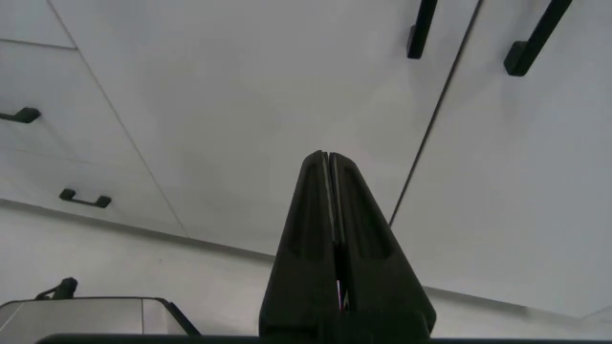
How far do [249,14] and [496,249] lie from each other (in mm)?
458

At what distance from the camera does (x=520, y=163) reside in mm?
328

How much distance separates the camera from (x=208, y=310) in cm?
64.1

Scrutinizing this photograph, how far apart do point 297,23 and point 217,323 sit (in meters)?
0.589

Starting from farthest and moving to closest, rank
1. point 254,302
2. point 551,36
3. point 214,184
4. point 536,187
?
point 254,302, point 214,184, point 536,187, point 551,36

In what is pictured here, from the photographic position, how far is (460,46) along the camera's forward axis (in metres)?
0.250

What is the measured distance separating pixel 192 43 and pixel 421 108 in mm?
227

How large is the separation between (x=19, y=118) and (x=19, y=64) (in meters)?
0.095

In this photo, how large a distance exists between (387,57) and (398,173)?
0.154 meters

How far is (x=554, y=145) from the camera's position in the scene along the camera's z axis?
11.95 inches

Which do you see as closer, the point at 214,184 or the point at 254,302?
the point at 214,184

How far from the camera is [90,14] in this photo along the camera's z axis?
293 mm

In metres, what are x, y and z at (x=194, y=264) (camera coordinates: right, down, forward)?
(-0.250, 0.209, 0.703)

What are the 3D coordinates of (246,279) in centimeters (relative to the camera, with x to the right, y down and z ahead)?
(-12.9, 23.5, 68.0)

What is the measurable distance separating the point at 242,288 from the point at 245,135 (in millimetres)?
419

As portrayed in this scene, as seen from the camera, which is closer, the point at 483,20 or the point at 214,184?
the point at 483,20

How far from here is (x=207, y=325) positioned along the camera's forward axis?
2.044ft

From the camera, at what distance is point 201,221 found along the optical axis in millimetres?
577

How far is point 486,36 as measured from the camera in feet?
0.785

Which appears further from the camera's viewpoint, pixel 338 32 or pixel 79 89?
pixel 79 89

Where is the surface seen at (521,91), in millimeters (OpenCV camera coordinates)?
(186, -69, 267)

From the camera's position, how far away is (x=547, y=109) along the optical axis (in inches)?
10.86

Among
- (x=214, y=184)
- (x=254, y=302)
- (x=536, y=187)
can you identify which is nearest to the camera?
(x=536, y=187)
